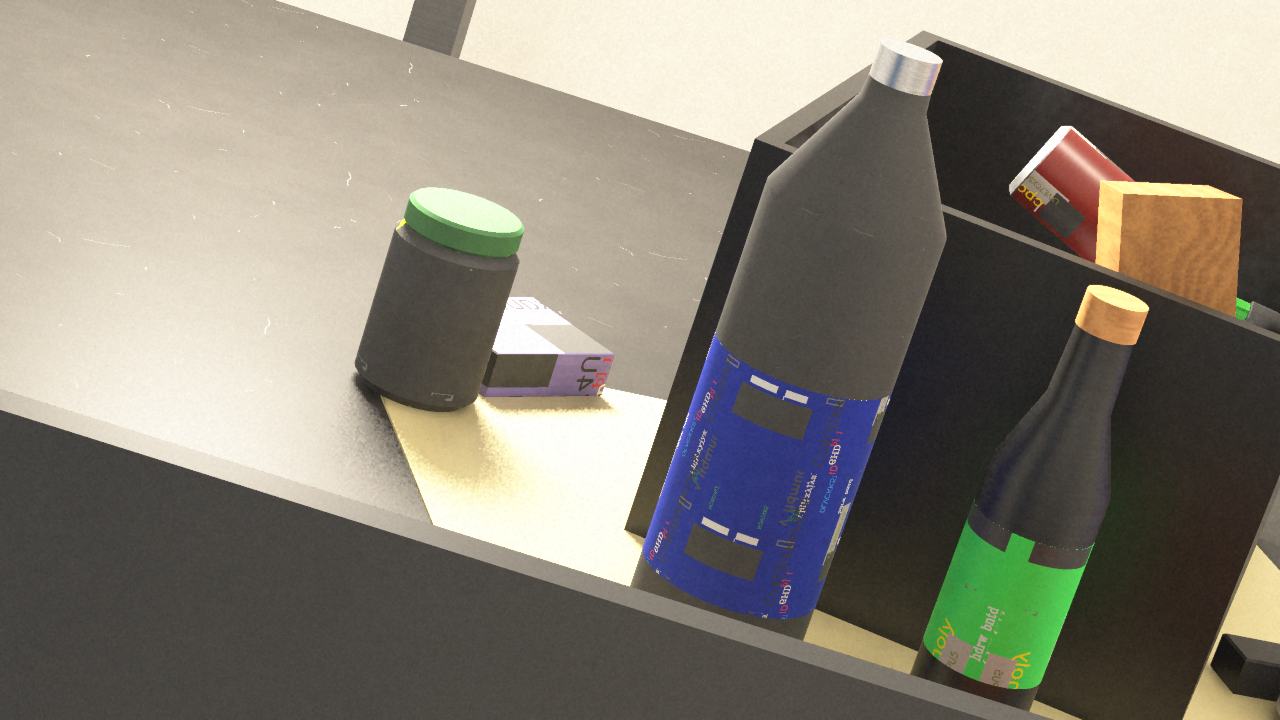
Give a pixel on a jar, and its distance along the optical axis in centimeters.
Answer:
[440, 300], 178.3 centimeters

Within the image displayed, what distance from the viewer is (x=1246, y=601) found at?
193.2cm

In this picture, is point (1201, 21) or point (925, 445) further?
point (1201, 21)

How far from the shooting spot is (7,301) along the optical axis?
1.77 meters

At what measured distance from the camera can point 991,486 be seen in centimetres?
157.4

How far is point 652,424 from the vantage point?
1902mm

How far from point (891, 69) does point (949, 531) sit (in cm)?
27.8

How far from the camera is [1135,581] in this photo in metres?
1.67

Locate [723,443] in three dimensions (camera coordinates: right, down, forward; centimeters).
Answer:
(3.9, 3.9, 155.7)

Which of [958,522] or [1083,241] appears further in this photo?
[1083,241]

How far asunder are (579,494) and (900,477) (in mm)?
181

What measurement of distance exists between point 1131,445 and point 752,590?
21.6cm

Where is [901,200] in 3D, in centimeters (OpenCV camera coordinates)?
(11.9, -7.2, 152.0)

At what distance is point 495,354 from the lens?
1851 mm

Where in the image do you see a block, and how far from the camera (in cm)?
(1173, 238), 166.1 cm

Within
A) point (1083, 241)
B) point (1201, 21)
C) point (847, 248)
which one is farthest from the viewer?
point (1201, 21)

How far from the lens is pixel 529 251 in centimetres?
213.8

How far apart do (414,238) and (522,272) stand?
0.31m

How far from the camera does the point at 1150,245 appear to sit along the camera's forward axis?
1662 millimetres
